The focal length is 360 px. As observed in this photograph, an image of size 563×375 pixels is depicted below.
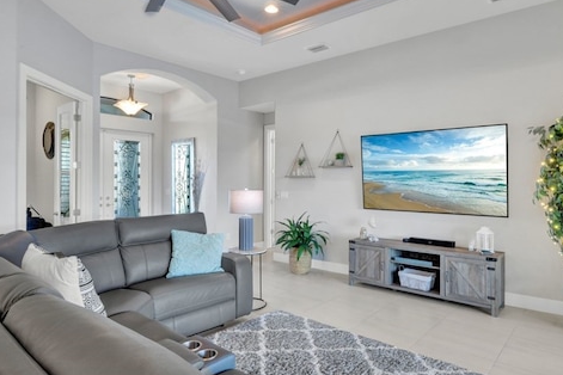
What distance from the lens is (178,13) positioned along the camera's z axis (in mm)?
3947

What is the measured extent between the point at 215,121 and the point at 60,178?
247 cm

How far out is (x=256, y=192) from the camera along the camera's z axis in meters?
3.90

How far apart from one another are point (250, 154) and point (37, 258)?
494 cm

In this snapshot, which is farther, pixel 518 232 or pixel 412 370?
pixel 518 232

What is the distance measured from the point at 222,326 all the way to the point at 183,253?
75cm

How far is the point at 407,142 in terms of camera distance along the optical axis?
4.36 m

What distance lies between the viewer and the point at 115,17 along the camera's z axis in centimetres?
411

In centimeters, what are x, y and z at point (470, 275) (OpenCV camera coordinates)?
(190, 88, 350)

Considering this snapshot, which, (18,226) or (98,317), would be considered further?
(18,226)

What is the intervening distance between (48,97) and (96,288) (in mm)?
4659

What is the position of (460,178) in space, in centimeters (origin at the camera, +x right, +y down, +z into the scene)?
(201, -10, 391)

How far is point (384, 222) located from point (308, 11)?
107 inches

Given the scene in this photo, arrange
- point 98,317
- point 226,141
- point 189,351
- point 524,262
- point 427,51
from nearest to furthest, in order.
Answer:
point 98,317 < point 189,351 < point 524,262 < point 427,51 < point 226,141

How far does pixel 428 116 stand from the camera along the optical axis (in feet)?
13.9

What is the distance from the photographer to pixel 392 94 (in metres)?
4.57

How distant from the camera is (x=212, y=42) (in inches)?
186

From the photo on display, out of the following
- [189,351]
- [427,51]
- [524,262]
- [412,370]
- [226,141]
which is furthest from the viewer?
[226,141]

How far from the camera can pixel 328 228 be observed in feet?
17.4

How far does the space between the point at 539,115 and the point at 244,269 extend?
3258 millimetres

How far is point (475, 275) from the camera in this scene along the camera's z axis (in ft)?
11.4

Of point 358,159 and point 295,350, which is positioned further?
point 358,159

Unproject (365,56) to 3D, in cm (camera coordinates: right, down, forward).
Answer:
(113, -175, 481)
